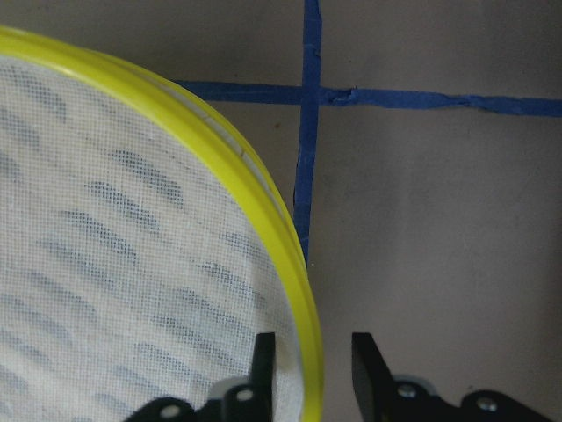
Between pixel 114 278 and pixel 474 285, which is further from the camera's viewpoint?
pixel 474 285

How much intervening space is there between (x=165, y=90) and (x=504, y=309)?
0.250 m

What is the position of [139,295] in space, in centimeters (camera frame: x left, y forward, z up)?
(5.6, 15.8, -3.3)

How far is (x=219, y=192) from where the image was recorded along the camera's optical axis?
0.476 ft

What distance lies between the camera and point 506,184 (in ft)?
0.809

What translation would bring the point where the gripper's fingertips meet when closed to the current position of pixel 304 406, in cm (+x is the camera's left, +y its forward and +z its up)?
(0.4, -1.9, -1.0)

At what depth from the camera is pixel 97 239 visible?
0.153m

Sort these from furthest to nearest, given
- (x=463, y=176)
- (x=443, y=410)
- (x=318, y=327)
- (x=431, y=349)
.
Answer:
1. (x=431, y=349)
2. (x=463, y=176)
3. (x=318, y=327)
4. (x=443, y=410)

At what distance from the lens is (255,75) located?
22.3 cm

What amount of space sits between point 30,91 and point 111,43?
9.3 cm

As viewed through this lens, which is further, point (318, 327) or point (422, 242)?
point (422, 242)

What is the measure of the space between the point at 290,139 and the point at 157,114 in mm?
119

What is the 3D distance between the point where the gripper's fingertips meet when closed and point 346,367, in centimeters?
12.1

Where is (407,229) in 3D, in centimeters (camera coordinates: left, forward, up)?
(-7.6, 24.9, -1.1)

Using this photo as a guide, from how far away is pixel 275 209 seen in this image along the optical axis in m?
0.129

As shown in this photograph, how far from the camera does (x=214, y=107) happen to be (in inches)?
8.85

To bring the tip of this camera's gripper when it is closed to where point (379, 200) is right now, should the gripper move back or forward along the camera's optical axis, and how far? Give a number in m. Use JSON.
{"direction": "forward", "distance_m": 0.083}

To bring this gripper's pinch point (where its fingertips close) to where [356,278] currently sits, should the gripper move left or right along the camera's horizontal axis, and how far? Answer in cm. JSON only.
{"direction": "right", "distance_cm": 3.4}

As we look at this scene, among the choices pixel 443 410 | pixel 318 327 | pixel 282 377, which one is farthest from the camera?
pixel 282 377

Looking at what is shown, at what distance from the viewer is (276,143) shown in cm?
23.2

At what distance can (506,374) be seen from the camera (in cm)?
27.8

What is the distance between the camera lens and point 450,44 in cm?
22.6

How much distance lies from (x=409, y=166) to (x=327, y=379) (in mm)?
147

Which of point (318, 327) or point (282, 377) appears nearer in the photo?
point (318, 327)

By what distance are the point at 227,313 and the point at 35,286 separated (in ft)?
0.243

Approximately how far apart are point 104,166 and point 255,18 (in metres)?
0.122

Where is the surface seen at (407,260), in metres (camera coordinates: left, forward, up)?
(-0.077, 0.253, -0.031)
